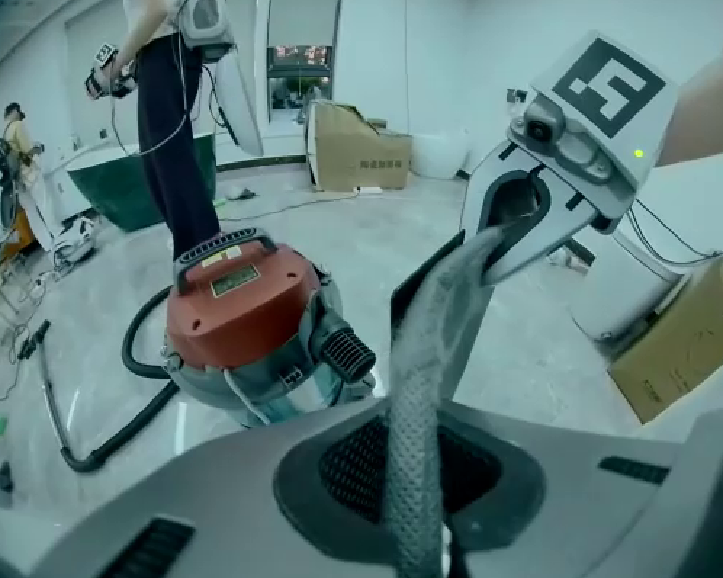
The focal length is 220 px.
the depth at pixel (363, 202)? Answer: 149.9 centimetres.
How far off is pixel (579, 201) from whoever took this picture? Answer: 9.3 centimetres.
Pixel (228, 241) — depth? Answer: 26.3 centimetres.
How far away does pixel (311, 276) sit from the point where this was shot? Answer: 29.9 centimetres.
